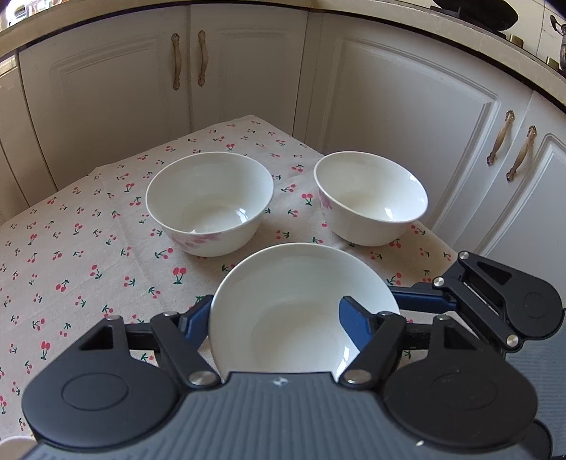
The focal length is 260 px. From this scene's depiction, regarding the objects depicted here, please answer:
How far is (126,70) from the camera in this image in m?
0.40

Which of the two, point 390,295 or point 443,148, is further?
point 443,148

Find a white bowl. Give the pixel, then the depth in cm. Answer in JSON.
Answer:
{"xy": [283, 283], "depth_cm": 17.1}

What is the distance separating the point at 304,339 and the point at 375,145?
2.172 ft

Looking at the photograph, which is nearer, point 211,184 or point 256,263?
point 256,263

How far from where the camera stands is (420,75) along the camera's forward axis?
1.541ft

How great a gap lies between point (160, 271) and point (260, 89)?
659 mm

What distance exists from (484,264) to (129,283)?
0.890 ft

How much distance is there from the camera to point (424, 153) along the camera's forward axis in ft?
1.88

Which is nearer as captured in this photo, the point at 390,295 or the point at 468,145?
the point at 390,295

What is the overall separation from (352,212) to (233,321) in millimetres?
122

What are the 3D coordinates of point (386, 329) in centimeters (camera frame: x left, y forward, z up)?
(-4.0, 8.9, -3.4)

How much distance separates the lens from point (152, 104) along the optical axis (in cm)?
50.5

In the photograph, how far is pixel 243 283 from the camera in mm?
159

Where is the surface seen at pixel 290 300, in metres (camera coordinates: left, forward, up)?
(-0.007, 0.172, -0.042)

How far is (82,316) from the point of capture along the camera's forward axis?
17.3cm

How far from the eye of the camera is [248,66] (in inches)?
23.58

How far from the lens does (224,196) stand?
269 millimetres
